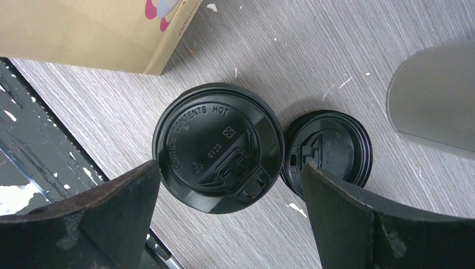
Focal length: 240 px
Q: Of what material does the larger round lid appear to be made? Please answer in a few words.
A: Black plastic.
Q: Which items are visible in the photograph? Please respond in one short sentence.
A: Two round black lids, a tan item with a coloured print, a pale grey object and two dark gripper fingers are visible on a grey surface.
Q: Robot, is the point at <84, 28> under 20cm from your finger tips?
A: yes
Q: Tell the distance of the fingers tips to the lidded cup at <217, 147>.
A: approx. 1.5cm
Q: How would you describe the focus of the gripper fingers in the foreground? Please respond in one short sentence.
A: The gripper fingers appear blurred and out of focus.
